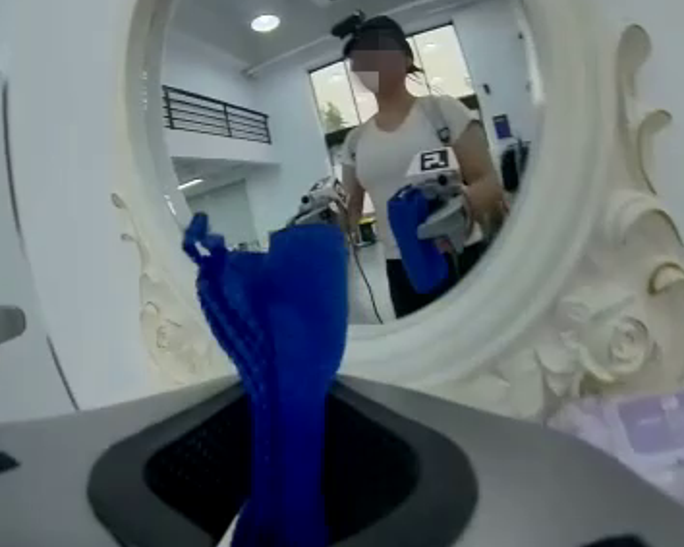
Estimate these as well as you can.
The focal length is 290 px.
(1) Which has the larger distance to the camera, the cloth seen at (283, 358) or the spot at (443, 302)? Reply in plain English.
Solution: For the cloth seen at (283, 358) versus the spot at (443, 302), the deeper object is the spot at (443, 302).
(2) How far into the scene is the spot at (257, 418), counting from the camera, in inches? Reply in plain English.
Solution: The range from the camera to the spot at (257, 418) is 3.4 inches.
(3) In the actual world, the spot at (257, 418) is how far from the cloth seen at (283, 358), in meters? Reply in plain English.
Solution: The distance from the spot at (257, 418) to the cloth seen at (283, 358) is 0.021 meters.
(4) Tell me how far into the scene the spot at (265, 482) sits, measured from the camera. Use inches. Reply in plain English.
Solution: The camera is separated from the spot at (265, 482) by 3.3 inches.
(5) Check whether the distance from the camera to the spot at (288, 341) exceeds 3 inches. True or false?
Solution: True.
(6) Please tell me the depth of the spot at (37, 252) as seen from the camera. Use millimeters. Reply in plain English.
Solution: The distance from the camera to the spot at (37, 252) is 601 millimeters.
